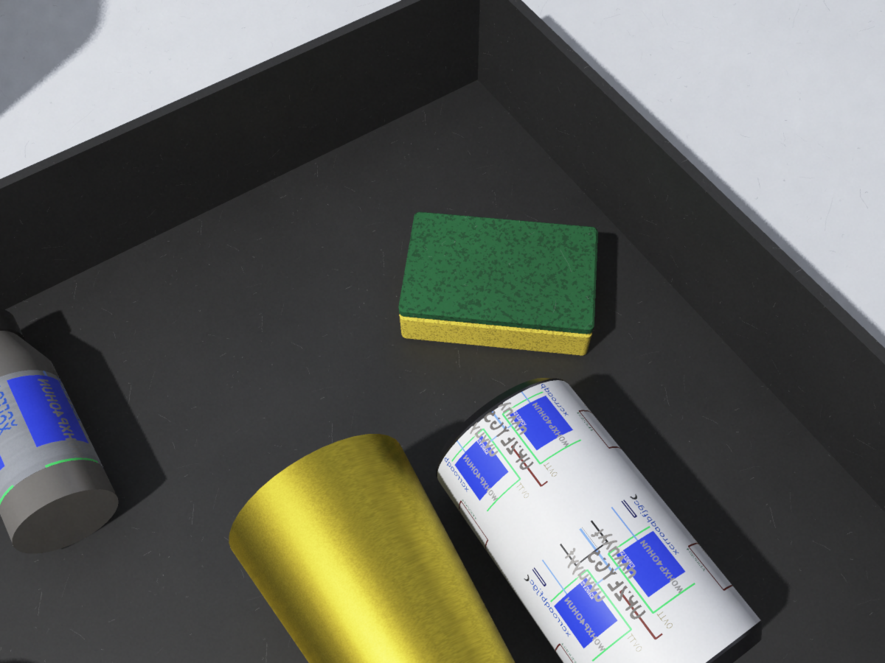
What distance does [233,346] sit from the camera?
1.386ft

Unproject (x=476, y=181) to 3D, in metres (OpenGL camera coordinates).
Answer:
(0.018, 0.080, -0.471)

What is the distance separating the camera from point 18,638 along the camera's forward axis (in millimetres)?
356

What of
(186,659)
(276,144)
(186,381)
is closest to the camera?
(186,659)

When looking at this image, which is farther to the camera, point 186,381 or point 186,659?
point 186,381

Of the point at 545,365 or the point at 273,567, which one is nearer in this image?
the point at 273,567

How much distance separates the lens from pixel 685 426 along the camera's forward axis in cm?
39.8

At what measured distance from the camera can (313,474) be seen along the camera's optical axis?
1.017 feet

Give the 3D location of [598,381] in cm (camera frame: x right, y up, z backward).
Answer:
(7.2, -2.3, -41.0)

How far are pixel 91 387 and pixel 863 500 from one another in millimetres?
350

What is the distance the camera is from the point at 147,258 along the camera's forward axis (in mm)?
449

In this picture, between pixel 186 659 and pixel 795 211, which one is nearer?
pixel 186 659

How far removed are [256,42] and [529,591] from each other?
1.218 feet

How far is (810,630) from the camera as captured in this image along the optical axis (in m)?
0.353

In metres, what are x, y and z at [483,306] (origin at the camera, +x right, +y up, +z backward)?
(0.019, 0.011, -0.400)

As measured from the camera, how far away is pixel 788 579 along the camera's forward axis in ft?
1.192

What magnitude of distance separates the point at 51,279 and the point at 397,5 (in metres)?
0.218

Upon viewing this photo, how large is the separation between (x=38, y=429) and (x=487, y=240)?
211mm

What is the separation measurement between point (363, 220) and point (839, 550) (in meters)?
0.271

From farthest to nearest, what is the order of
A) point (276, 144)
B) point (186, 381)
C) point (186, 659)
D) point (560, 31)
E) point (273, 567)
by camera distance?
point (560, 31), point (276, 144), point (186, 381), point (186, 659), point (273, 567)

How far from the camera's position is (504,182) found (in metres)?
0.471

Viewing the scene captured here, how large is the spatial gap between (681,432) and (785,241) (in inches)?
4.99

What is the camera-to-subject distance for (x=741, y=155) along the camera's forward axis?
482 mm
